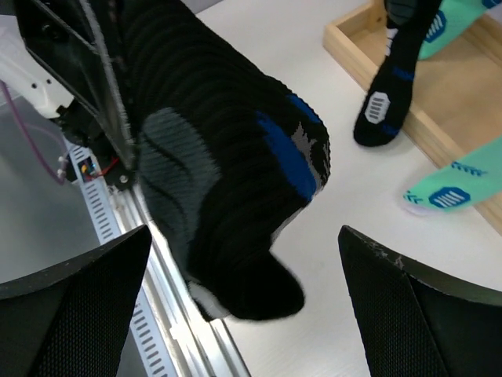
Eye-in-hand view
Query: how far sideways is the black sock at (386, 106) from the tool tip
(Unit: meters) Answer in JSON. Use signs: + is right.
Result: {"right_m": 0.222}
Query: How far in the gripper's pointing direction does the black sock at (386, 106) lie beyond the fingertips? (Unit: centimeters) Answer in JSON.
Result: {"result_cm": 33.9}
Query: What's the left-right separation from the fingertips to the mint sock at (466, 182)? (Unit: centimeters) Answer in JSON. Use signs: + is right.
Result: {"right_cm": 28.3}
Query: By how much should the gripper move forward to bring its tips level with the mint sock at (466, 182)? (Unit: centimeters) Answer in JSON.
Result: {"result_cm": 18.0}
